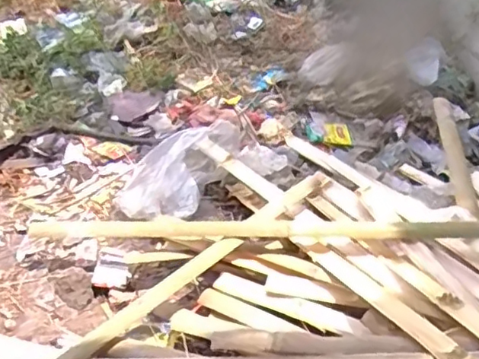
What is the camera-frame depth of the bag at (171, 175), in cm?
128.1
